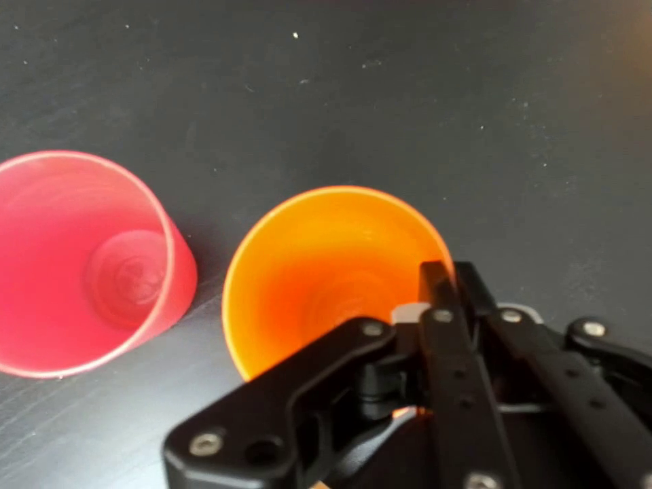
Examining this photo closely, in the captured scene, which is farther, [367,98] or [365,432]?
[367,98]

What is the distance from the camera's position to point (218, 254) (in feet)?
0.85

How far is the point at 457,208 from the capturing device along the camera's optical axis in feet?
0.87

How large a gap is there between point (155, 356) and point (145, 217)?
0.225ft

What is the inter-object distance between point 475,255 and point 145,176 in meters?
0.18

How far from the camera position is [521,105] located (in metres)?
0.28

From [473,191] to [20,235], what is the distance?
21.1 centimetres

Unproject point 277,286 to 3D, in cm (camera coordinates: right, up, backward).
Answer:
(-1.8, -1.6, -18.9)

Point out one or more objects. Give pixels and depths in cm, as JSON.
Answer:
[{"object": "pink cup", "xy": [52, 272], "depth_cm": 22.4}]

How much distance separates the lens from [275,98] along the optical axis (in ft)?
0.89

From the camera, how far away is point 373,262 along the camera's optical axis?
0.687 ft

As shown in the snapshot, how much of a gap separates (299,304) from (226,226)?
7.4 centimetres

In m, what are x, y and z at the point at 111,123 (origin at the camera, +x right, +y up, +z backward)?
(-0.111, 0.063, -0.267)

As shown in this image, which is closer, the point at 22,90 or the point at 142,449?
the point at 142,449

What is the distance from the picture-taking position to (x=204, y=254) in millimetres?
258

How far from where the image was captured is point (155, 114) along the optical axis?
26.8cm

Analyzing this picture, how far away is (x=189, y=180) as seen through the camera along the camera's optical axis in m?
0.26
